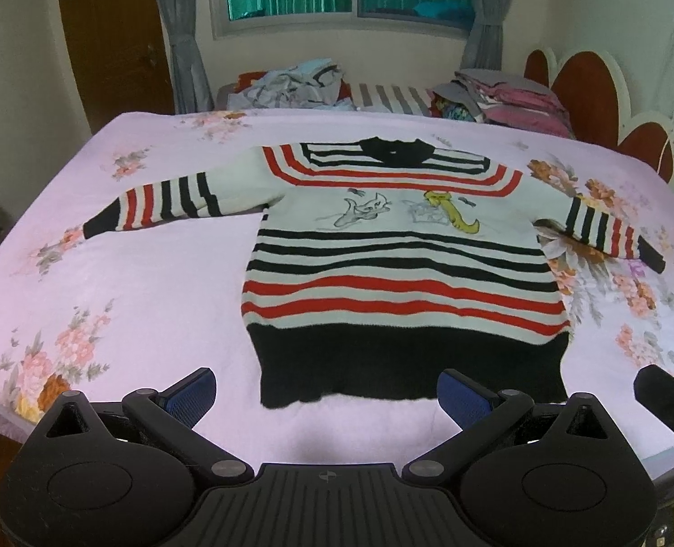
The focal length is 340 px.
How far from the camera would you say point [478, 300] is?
~389 millimeters

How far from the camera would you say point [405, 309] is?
~378 millimeters

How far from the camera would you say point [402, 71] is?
~1809 millimeters

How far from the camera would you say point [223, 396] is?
~306 millimeters

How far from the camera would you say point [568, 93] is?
~1258 millimeters

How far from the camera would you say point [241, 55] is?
~1732 millimeters

